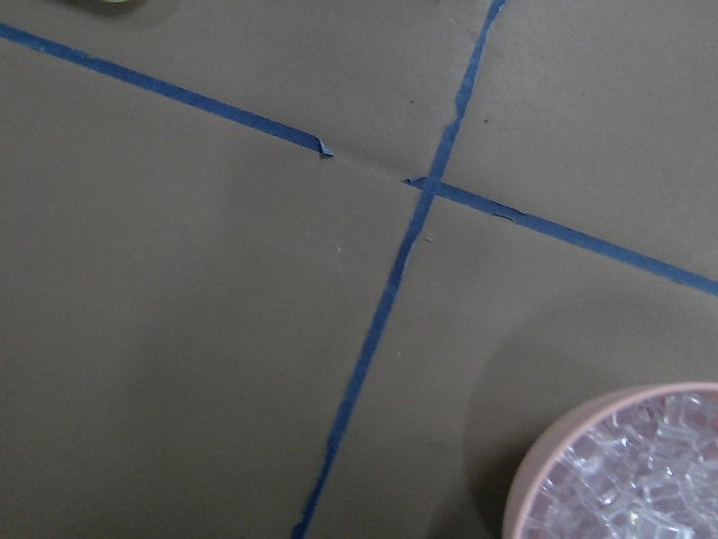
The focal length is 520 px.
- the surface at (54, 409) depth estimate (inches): 14.1
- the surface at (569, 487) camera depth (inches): 12.1
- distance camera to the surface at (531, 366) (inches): 14.4
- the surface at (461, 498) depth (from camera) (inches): 14.2
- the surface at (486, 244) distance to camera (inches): 14.5
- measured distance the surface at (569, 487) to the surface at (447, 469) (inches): 3.3
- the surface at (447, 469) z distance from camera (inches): 14.2
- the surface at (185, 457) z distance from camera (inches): 14.1
